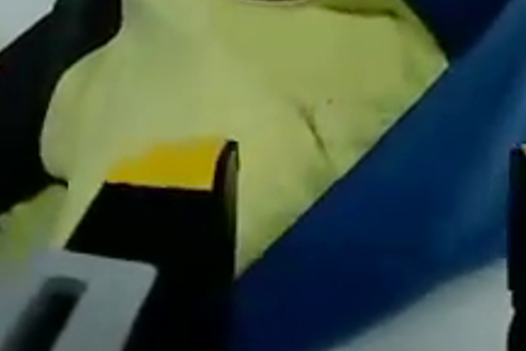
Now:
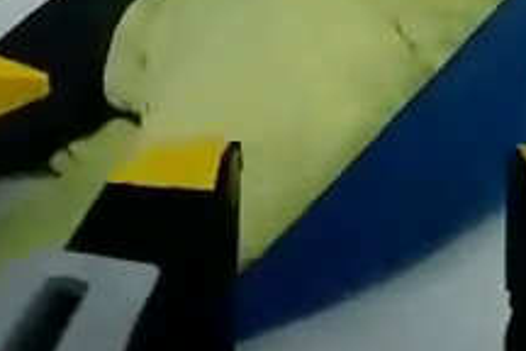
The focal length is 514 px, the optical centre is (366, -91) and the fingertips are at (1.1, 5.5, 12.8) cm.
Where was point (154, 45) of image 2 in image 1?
[89, 113]
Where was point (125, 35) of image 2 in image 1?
[61, 101]
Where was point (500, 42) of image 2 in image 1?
[426, 131]
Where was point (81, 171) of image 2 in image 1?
[23, 230]
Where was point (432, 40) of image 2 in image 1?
[344, 137]
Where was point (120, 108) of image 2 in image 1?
[55, 175]
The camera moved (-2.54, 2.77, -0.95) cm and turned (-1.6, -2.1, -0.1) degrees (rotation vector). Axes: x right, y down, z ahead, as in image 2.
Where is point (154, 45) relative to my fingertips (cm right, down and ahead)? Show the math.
Same point in image 1: (89, 113)
Lens distortion: too large to triangulate
Depth ≈ 20.5 cm
Right of the camera ≈ -9.2 cm
Down from the camera ≈ 5.9 cm
From the fingertips = (right, down, depth) - fingertips = (-9.2, 5.9, 20.5) - (1.1, 5.5, 12.8) = (-10.3, 0.4, 7.7) cm
Between the fingers? no
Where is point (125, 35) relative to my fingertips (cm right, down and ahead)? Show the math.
Same point in image 1: (61, 101)
Lens distortion: too large to triangulate
Depth ≈ 21.9 cm
Right of the camera ≈ -11.4 cm
Down from the camera ≈ 5.9 cm
From the fingertips = (right, down, depth) - fingertips = (-11.4, 5.9, 21.9) - (1.1, 5.5, 12.8) = (-12.5, 0.4, 9.1) cm
Between the fingers? no
